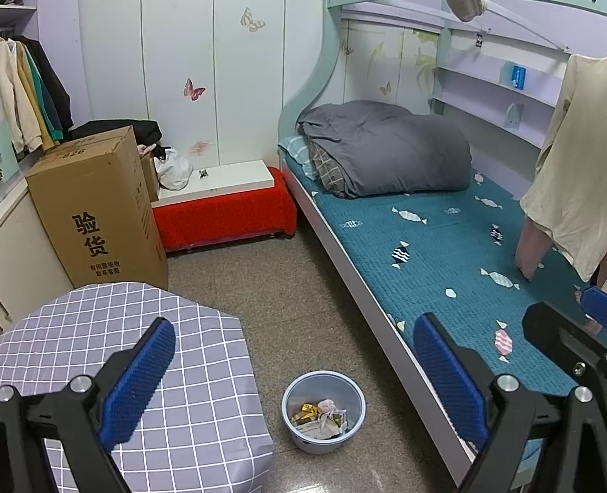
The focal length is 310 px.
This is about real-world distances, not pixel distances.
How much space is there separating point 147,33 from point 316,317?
5.667ft

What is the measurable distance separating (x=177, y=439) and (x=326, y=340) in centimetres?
102.3

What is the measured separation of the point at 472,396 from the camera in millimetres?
73

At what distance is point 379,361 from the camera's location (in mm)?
1223

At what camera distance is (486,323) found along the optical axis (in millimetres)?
843

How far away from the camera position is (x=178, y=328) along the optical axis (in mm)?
504

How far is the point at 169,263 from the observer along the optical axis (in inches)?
66.24

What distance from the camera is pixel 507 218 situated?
1.35 meters

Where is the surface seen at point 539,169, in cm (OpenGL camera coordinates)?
(72.3, 22.4, -71.4)

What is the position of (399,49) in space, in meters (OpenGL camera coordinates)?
(0.651, 1.294, -1.663)

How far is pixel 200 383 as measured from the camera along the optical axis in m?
0.42

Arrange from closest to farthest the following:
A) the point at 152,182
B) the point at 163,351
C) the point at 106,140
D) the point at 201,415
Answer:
the point at 163,351 < the point at 201,415 < the point at 106,140 < the point at 152,182

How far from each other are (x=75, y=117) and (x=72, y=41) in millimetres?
439

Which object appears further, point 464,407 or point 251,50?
point 251,50

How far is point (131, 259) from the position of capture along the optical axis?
1205mm

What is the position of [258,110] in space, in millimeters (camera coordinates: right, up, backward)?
(-262, 807, -1688)

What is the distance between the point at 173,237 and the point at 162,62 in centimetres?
98.7

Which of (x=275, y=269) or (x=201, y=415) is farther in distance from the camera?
(x=275, y=269)

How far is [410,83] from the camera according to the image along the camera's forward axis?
6.056 feet

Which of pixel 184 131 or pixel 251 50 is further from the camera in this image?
pixel 184 131

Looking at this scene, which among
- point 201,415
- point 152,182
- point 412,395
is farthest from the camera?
point 152,182

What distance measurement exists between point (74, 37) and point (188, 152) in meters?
1.02

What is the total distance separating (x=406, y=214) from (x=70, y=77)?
1880 mm
